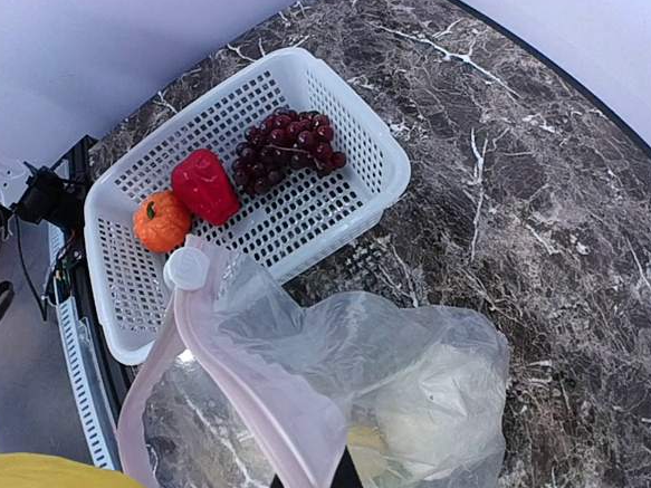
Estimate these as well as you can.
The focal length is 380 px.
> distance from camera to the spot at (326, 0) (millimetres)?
~619 mm
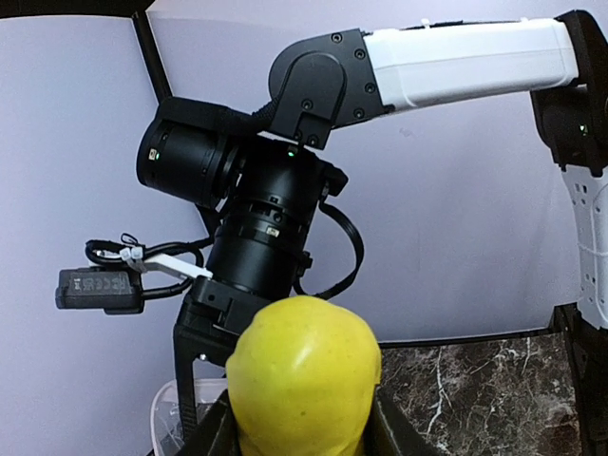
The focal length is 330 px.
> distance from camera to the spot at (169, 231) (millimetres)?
~709 mm
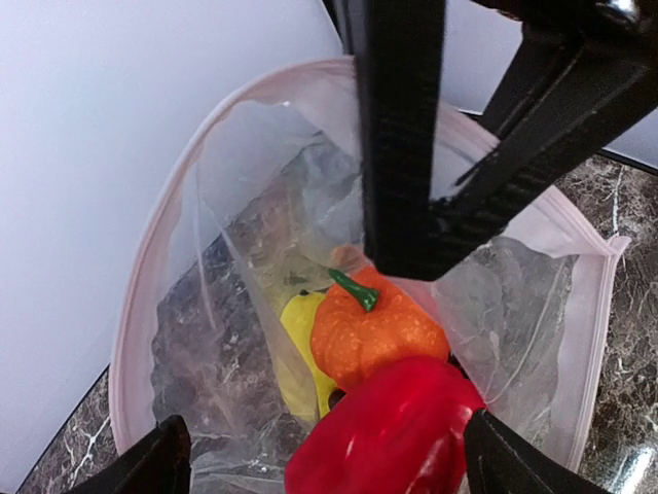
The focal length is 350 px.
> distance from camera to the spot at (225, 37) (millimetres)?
~456 mm
